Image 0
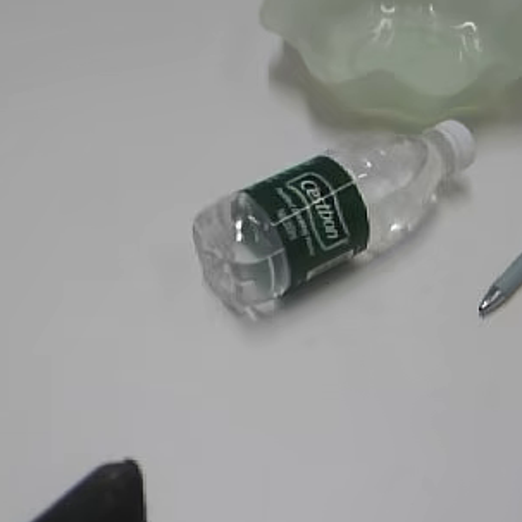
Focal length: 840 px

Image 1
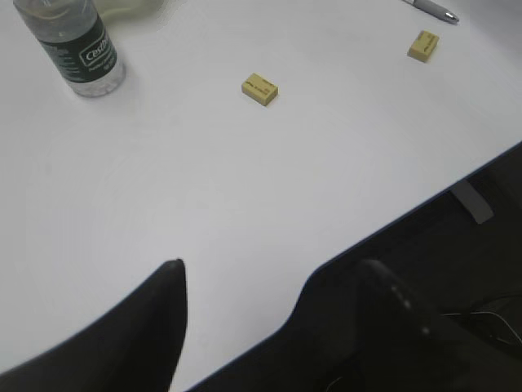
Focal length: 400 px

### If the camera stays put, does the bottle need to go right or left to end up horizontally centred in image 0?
left

